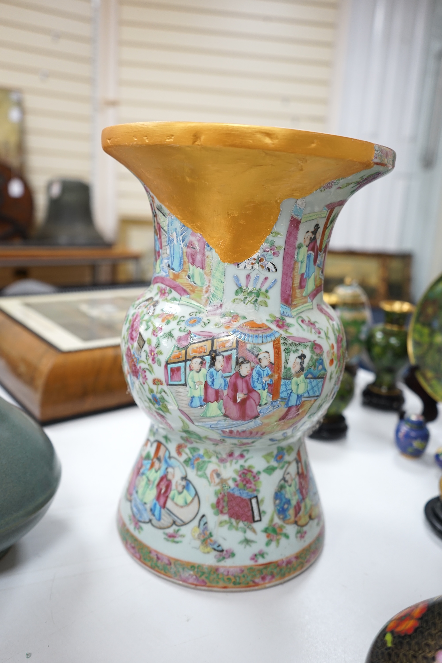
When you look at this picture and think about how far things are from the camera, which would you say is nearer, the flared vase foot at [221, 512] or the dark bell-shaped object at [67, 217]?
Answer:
The flared vase foot, I think.
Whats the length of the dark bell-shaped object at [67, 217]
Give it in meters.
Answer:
0.20 meters or so.
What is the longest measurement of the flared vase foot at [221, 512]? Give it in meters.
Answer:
close to 0.17 meters
